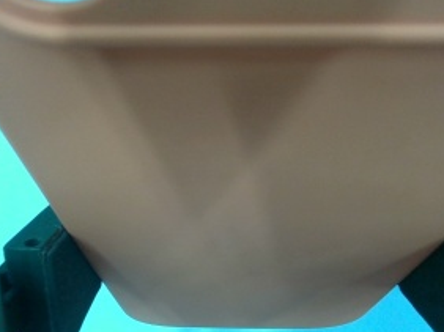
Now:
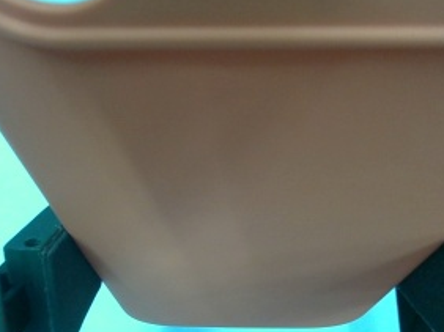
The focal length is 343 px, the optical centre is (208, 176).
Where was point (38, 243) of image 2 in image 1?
on the gripper
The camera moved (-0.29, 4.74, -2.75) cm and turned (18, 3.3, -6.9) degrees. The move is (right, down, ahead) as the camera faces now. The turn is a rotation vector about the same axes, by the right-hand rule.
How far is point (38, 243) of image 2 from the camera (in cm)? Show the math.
Same point in image 1: it moves with the camera, so can't triangulate
Depth ≈ 6.8 cm
